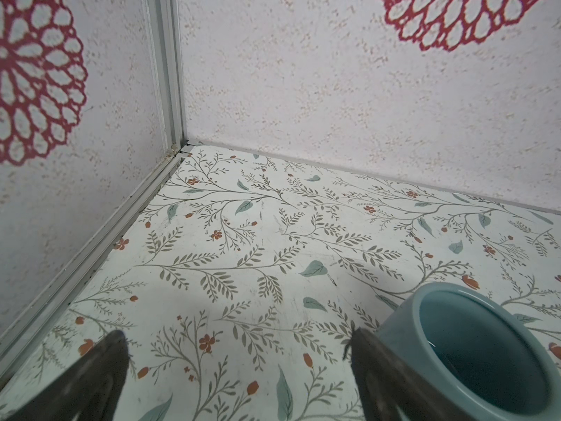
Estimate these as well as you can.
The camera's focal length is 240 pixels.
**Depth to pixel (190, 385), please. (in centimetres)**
17.0

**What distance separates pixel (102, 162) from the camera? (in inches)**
11.3

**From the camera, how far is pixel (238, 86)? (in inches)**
15.8

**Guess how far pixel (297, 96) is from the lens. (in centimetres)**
40.6

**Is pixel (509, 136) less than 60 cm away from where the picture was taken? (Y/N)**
Y.

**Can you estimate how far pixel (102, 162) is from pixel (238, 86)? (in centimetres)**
24.8

